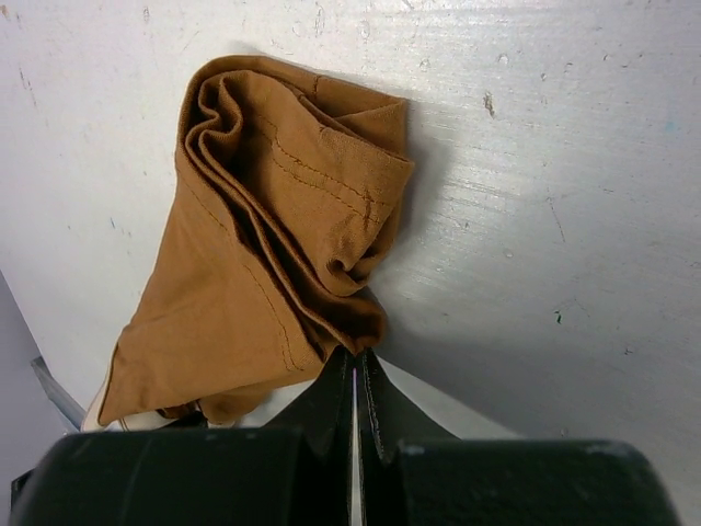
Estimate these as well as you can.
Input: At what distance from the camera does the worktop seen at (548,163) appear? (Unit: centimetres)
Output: 9.5 cm
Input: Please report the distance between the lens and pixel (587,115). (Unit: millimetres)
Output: 86 mm
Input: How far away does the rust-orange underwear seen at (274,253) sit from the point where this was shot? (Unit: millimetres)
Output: 132 mm
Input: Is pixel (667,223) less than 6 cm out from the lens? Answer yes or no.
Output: No
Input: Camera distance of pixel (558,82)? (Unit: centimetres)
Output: 8.7 cm
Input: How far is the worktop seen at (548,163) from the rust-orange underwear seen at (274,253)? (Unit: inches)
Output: 3.1 in
